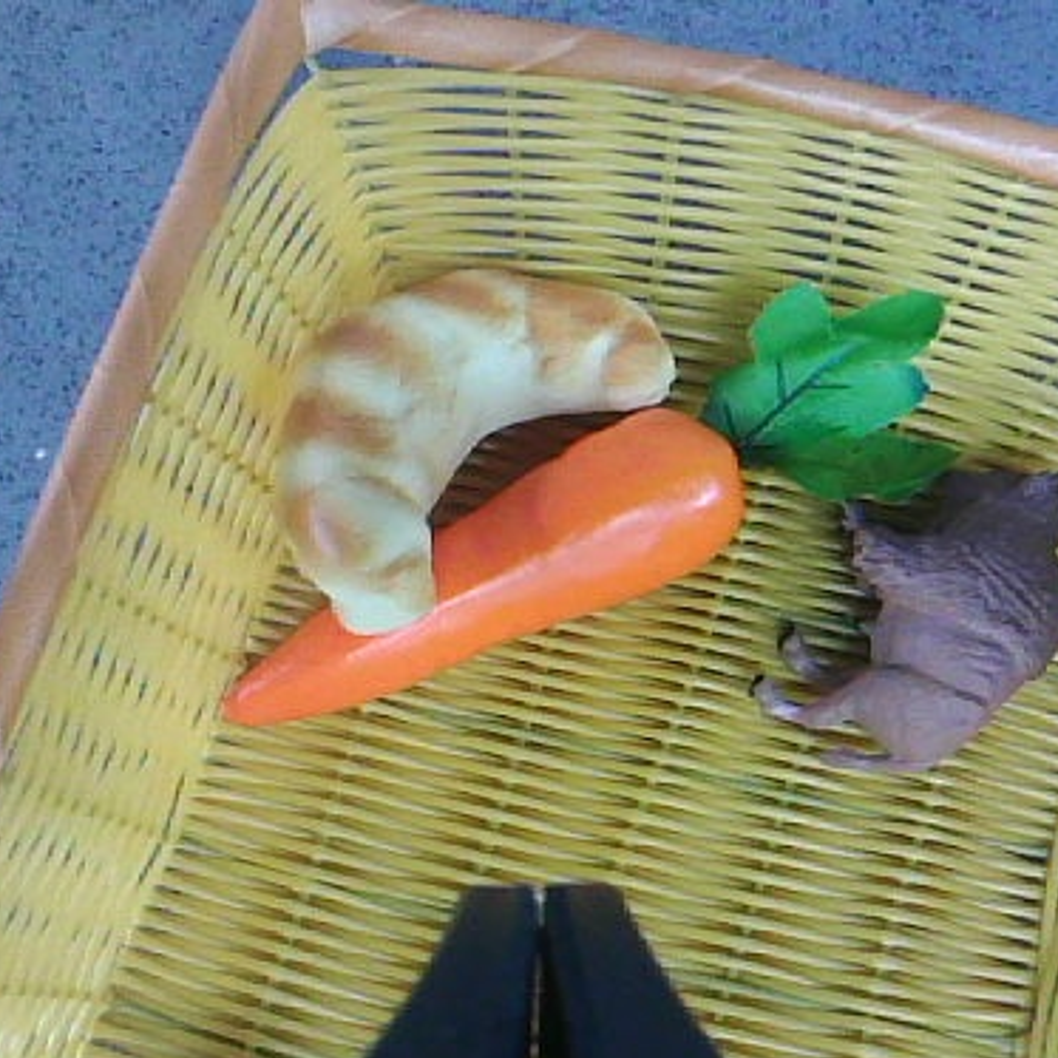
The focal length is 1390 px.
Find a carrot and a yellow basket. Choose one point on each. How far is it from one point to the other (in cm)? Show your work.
Carrot: at (639, 503), depth ~ 33.4 cm
Yellow basket: at (1031, 979), depth ~ 34.4 cm
Gap in the image plane ~ 15.1 cm
Depth gap = 34.4 - 33.4 = 1.0 cm
Distance = sqrt(gap in the image plane**2 + depth gap**2) = sqrt(15.1**2 + 1.0**2) = 15.1 cm
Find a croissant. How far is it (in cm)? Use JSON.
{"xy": [463, 355], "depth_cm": 34.0}
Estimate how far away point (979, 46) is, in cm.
42.0
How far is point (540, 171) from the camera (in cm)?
35.9
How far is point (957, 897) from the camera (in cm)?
34.9
